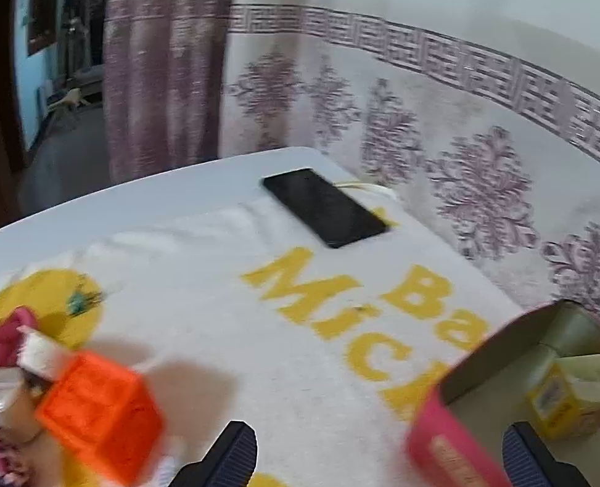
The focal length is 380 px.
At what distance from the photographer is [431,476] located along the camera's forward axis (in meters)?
0.176

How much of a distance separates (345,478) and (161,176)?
46.2 cm

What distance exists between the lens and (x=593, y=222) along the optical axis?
232mm

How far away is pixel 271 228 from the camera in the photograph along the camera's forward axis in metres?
0.401

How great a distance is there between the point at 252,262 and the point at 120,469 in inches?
8.61

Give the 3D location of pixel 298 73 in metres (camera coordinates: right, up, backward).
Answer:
(-0.015, 0.288, -0.596)

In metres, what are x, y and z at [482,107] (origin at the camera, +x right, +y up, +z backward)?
(0.157, 0.133, -0.304)

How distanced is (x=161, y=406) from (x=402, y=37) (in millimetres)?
397

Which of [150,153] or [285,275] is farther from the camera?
[150,153]

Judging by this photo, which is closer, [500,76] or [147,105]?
[500,76]

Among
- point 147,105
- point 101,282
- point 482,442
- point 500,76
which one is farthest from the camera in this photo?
point 147,105

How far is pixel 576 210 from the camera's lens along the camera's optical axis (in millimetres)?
244

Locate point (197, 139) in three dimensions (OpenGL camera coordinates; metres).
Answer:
(-0.186, 0.189, -0.646)

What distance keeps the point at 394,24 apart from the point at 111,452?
441mm

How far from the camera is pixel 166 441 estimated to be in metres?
0.204

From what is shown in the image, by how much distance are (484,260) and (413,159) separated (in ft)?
0.455

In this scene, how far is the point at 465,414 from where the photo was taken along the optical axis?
0.218 metres

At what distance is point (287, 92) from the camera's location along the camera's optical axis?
61.2 cm

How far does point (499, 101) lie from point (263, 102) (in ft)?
1.327

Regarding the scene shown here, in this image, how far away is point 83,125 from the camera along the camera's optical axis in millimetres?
2956

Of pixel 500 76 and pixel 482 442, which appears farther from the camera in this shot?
pixel 500 76

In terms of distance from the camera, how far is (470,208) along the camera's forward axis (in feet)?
1.158

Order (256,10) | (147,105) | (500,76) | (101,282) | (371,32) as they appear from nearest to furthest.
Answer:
(500,76), (101,282), (371,32), (256,10), (147,105)
